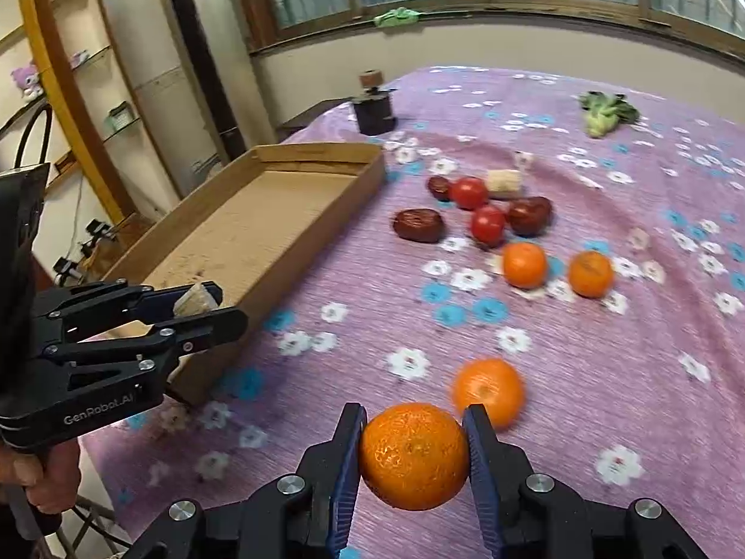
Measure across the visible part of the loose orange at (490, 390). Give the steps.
Physical size ≈ 3.8 cm
Edge pixels: (456, 375), (524, 406)
Size in pixels = √((524 − 456)² + (406 − 375)²) = 75 px
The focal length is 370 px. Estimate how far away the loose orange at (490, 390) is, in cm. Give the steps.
Depth = focal length × physical size / size in pixels = 370 × 3.8 / 75 = 18.7 cm
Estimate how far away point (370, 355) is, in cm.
23.2
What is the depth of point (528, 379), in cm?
20.3
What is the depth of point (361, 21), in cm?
131.2
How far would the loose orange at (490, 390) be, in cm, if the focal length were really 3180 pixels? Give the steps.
Depth = focal length × physical size / size in pixels = 3180 × 3.8 / 75 = 161.1 cm
